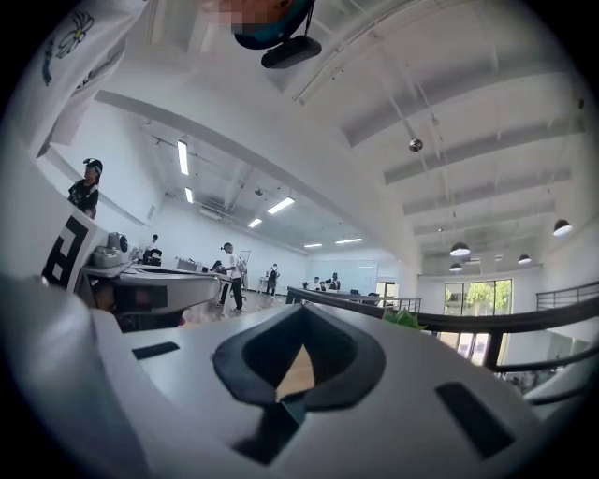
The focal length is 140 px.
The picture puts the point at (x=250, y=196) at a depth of 4.71 metres.
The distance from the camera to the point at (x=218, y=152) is 2.79 metres.
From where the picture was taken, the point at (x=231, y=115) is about 1.08 metres away.
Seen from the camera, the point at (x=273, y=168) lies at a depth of 1.40 metres.
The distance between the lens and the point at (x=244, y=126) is 1.16 metres.
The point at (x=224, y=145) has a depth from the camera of 1.14 metres.
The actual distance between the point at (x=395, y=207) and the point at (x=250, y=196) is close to 4.60 metres.
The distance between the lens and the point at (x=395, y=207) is 3.48 metres.
